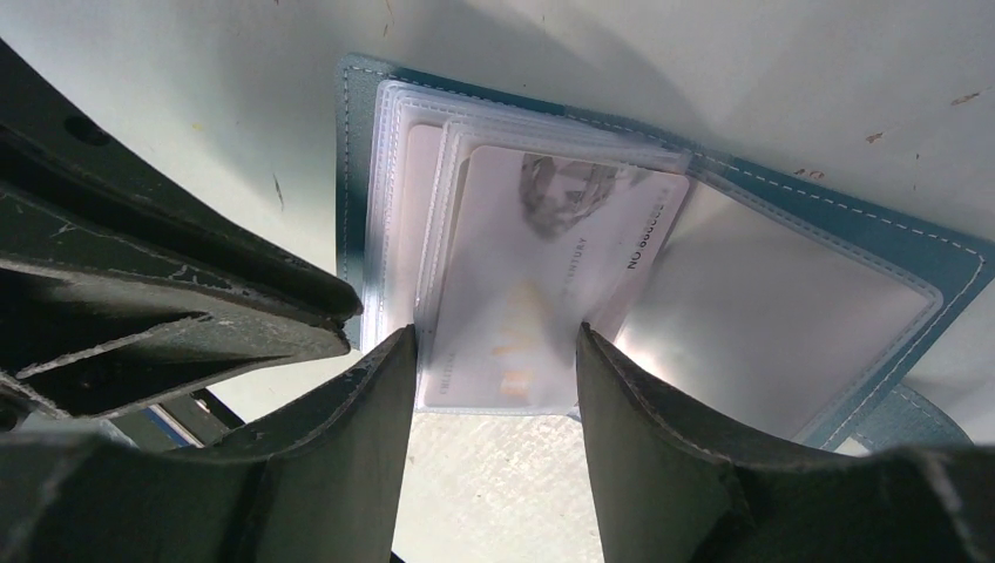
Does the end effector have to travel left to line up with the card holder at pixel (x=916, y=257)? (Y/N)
N
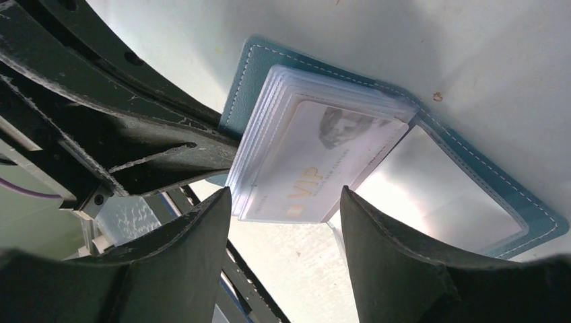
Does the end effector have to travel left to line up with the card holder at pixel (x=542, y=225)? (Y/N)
N
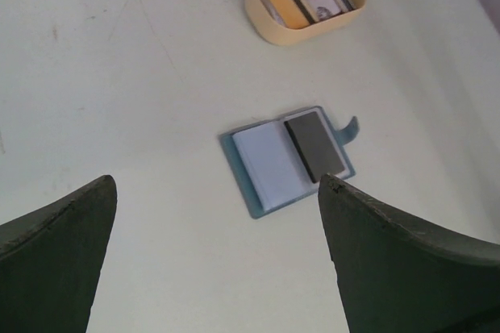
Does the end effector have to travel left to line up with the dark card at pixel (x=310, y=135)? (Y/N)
N
